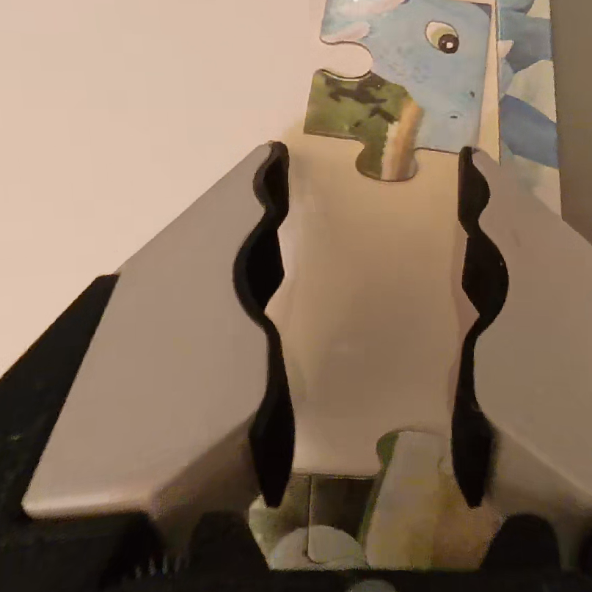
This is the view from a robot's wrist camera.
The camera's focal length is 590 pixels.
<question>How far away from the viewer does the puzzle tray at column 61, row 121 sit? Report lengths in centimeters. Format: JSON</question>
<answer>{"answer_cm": 17.0}</answer>
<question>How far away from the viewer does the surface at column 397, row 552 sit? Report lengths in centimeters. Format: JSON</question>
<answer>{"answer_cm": 14.4}</answer>
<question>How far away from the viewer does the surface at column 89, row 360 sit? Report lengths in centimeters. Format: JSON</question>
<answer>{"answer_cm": 8.6}</answer>
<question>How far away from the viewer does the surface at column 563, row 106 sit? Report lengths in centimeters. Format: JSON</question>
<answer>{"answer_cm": 14.7}</answer>
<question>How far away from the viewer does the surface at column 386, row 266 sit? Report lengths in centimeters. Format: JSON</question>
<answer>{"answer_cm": 15.1}</answer>
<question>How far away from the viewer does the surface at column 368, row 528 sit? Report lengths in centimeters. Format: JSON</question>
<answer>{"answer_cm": 14.6}</answer>
